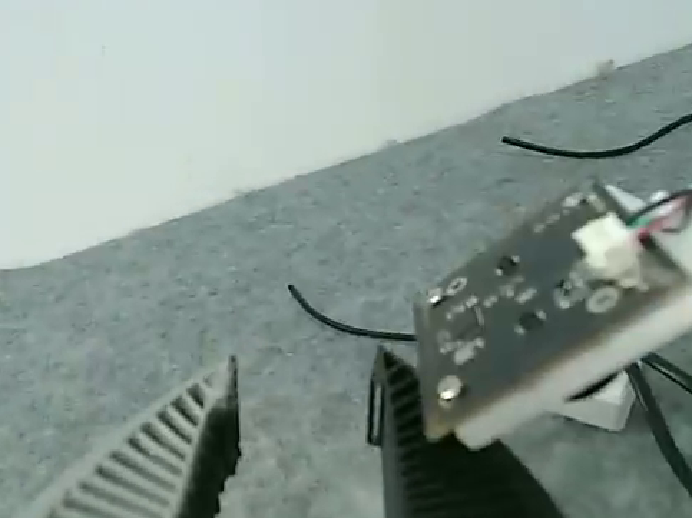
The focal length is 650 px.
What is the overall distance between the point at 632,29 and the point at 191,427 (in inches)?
21.69

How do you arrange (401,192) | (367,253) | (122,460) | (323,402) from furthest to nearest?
(401,192)
(367,253)
(323,402)
(122,460)

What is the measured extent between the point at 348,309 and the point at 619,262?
25.5cm

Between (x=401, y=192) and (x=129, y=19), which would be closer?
(x=129, y=19)

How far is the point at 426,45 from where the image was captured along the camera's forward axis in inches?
18.90

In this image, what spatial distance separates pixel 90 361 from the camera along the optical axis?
35.2 centimetres

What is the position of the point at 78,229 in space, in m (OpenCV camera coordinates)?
(-0.190, -0.021, 0.447)

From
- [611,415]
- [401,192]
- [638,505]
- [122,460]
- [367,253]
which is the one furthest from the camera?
[401,192]

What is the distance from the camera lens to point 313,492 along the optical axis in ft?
0.864

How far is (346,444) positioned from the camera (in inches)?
11.06

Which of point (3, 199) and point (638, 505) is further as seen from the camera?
point (3, 199)

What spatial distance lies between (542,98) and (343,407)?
343 mm

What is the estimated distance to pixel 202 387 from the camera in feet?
0.380

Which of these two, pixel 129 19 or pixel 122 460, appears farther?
pixel 129 19

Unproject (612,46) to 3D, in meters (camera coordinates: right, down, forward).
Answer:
(0.215, -0.173, 0.542)

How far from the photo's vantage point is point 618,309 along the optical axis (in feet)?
0.322

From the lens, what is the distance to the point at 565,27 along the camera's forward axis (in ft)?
1.698

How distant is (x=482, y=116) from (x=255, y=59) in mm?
191

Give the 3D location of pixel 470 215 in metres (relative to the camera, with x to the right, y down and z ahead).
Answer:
(0.078, -0.027, 0.413)

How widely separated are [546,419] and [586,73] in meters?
0.366

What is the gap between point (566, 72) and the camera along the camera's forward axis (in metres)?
0.538

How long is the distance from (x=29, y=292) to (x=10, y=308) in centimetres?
1.6

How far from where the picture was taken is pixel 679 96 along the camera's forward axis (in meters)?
0.495
